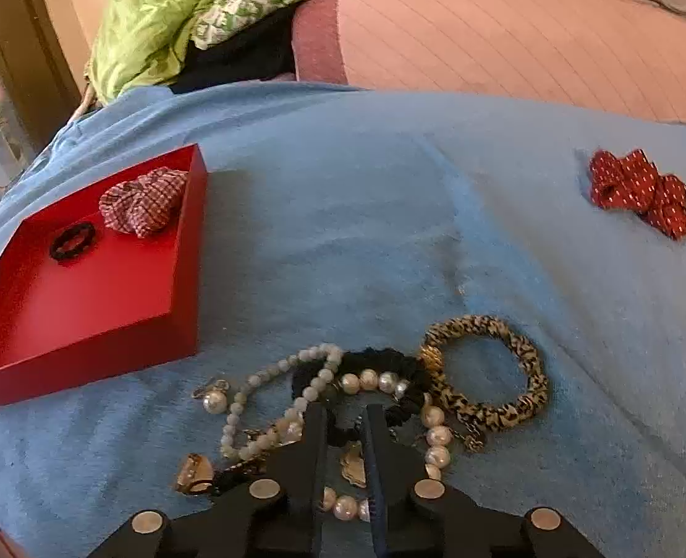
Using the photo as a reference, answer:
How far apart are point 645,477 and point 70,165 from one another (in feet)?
2.366

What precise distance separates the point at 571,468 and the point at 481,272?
0.121 meters

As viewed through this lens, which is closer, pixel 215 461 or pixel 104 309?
pixel 215 461

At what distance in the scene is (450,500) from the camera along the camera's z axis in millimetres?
68

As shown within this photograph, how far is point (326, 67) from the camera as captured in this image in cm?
53.6

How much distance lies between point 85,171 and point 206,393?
1.447 feet

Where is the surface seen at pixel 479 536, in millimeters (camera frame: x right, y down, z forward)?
(26, 48, 56)

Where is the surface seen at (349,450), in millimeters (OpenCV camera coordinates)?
(3, 71, 148)

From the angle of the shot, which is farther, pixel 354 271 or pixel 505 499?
pixel 354 271

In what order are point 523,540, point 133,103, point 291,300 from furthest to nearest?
point 133,103 → point 291,300 → point 523,540

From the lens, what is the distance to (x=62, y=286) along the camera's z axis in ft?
0.880

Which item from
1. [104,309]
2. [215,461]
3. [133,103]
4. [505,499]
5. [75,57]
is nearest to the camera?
[505,499]

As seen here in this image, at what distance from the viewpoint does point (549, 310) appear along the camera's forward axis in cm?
18.3

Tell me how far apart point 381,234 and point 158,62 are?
2.111 feet

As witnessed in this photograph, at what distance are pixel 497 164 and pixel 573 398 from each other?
0.217 meters

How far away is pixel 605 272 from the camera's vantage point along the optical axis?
19.4cm

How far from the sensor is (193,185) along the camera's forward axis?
0.292 metres

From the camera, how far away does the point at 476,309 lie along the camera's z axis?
19.2 cm

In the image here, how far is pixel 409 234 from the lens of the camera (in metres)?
0.244

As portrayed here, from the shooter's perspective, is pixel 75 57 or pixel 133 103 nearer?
pixel 133 103

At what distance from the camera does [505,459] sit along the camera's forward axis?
13.3 cm

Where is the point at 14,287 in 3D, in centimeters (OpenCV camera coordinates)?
(-34.2, -0.1, 28.6)

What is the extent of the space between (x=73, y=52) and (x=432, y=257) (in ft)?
4.411
